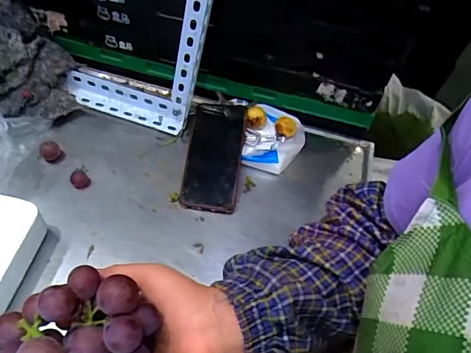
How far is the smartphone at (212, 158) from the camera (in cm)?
59.8
